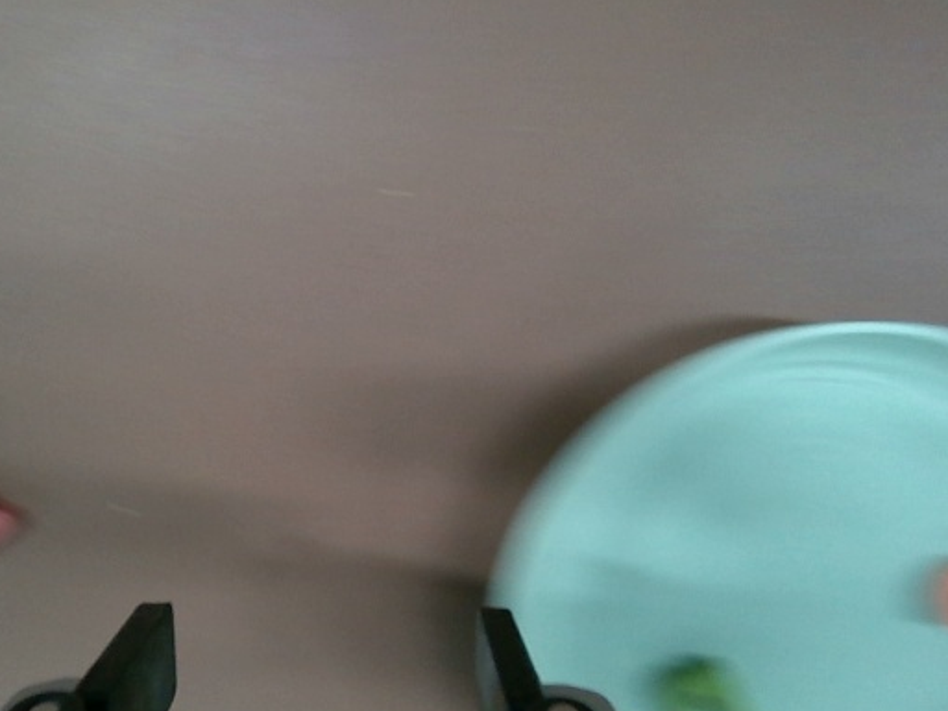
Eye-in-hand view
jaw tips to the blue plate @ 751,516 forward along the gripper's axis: 62 millimetres
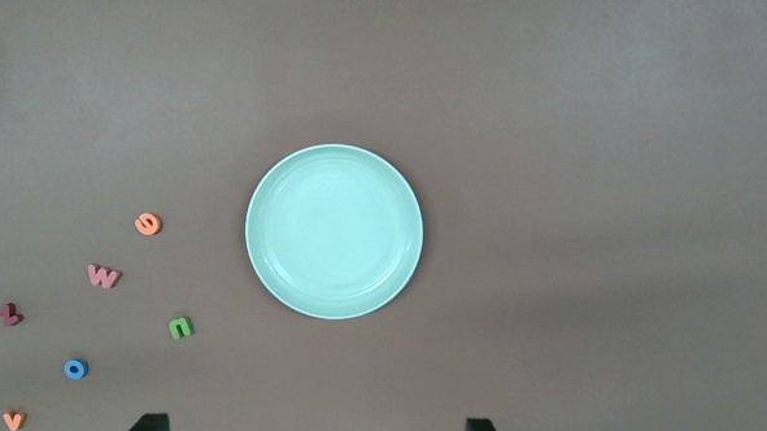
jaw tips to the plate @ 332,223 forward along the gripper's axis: 422 millimetres
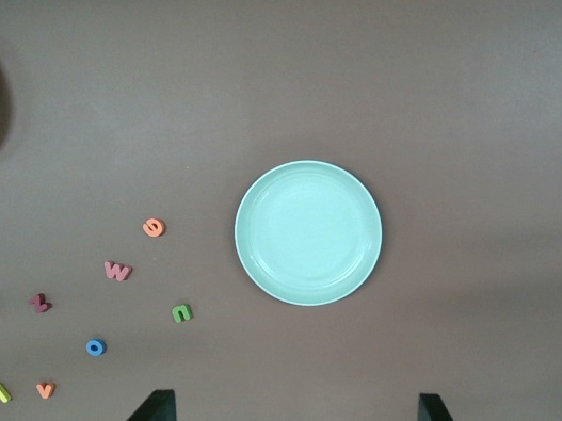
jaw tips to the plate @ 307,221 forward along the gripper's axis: 416 millimetres
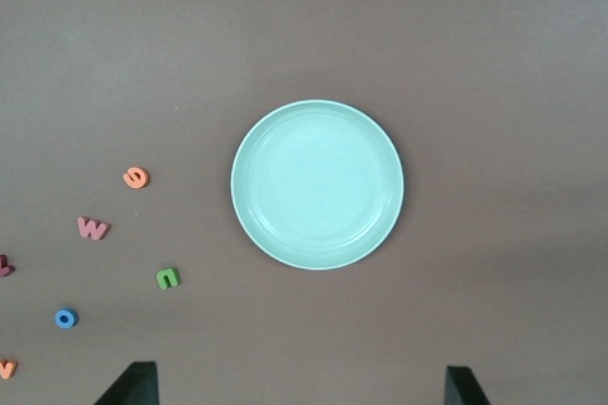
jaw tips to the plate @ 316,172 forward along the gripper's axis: 421 millimetres
